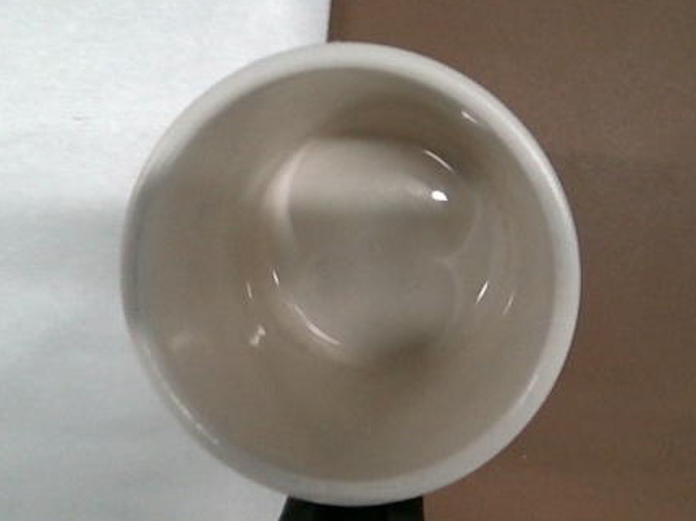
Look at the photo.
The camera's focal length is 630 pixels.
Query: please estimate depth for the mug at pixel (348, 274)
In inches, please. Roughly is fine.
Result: 8
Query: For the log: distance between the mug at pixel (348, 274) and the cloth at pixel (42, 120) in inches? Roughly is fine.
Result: 6
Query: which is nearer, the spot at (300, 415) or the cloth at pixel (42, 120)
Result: spot at (300, 415)
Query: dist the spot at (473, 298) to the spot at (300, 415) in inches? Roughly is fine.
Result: 3
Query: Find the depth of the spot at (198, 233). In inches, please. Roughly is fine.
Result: 6
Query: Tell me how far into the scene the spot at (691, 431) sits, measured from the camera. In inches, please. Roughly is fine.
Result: 9
